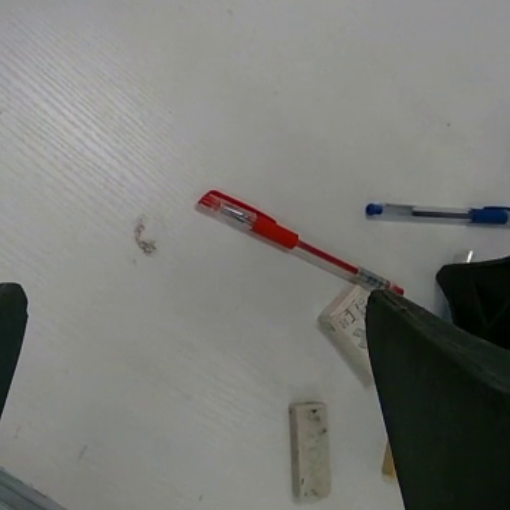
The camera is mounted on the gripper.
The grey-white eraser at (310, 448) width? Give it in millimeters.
The grey-white eraser at (310, 448) is approximately 23 mm in width.

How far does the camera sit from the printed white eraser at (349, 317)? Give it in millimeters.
The distance between the lens and the printed white eraser at (349, 317) is 341 mm.

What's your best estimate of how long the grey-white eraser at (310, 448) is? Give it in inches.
The real-world length of the grey-white eraser at (310, 448) comes to approximately 2.2 in.

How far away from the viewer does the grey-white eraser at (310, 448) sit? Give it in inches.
The camera sees the grey-white eraser at (310, 448) at a depth of 12.9 in.

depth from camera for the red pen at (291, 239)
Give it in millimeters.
From the viewpoint of this photo, the red pen at (291, 239) is 344 mm away.

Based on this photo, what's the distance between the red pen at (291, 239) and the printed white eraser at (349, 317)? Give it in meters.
A straight line from the red pen at (291, 239) to the printed white eraser at (349, 317) would be 0.058 m long.

